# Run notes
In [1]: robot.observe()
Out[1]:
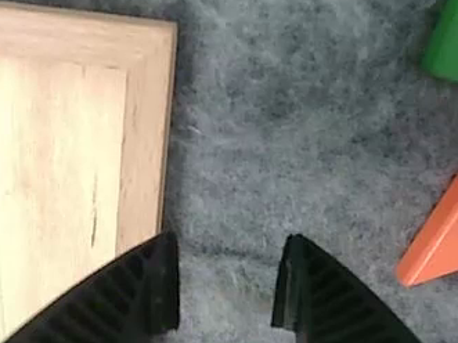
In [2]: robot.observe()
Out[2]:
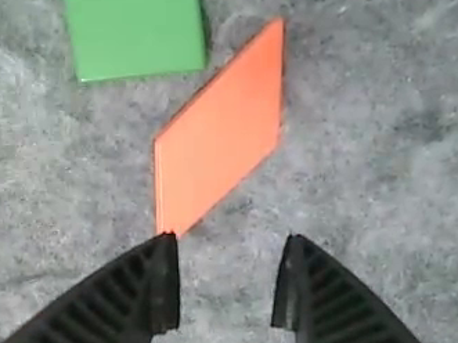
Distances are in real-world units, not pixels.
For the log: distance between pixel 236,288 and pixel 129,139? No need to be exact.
2 inches
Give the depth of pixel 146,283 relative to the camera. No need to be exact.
5 inches
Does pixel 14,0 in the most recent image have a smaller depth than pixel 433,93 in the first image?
No
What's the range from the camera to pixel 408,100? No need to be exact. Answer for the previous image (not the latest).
6 inches
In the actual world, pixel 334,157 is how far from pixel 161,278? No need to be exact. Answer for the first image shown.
2 inches
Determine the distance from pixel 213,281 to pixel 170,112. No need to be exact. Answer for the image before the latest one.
2 inches
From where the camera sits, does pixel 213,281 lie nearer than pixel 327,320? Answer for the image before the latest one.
No
